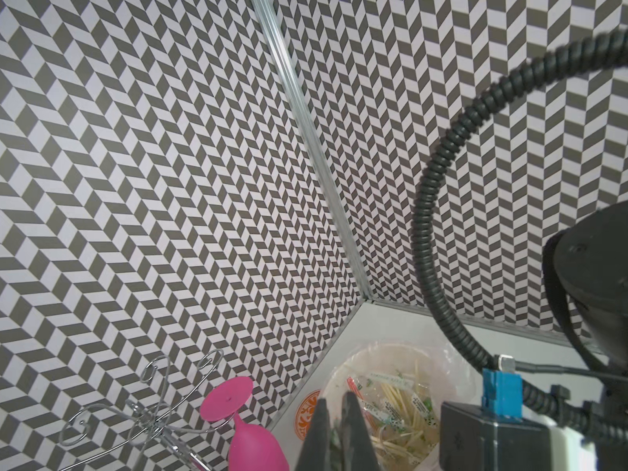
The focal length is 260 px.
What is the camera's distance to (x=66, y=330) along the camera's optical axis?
0.395 meters

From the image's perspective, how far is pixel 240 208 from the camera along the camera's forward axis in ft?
1.889

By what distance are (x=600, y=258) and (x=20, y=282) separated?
0.577 m

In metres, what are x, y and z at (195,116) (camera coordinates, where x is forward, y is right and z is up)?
(0.503, -0.214, 0.202)

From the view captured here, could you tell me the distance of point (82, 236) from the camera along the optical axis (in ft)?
1.322

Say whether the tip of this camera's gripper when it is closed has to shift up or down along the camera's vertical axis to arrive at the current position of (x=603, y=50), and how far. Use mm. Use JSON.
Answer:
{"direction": "up", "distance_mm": 111}

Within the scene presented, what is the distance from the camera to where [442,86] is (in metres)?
0.458

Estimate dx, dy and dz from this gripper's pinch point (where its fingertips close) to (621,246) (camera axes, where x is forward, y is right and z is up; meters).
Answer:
(0.013, 0.125, 0.053)

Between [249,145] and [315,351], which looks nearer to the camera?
[249,145]

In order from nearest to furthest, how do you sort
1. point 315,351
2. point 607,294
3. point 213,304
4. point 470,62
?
point 607,294 < point 470,62 < point 213,304 < point 315,351

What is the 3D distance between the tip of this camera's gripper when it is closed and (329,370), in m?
0.679

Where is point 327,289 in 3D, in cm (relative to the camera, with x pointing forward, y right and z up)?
(78.9, 4.6, -15.6)

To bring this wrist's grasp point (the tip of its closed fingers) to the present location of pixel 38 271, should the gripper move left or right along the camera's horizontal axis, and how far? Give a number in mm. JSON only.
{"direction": "left", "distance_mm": 382}

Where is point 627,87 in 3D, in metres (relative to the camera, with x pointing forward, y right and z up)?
(0.334, 0.403, 0.180)

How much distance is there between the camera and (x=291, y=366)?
2.301ft

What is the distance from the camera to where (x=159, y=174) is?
46.8cm

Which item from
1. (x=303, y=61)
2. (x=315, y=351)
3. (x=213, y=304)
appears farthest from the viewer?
(x=315, y=351)

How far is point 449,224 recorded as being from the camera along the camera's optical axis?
22.94 inches

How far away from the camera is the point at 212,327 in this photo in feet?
1.789

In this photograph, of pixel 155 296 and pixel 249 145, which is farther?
pixel 249 145

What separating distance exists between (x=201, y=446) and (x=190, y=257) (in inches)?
15.24

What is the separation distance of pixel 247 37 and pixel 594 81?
57.9 cm

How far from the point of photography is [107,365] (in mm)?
430

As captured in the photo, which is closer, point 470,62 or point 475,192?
point 470,62

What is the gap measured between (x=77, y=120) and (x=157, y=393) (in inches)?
17.19

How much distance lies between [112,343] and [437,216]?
664 mm

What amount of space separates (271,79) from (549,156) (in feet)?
1.789
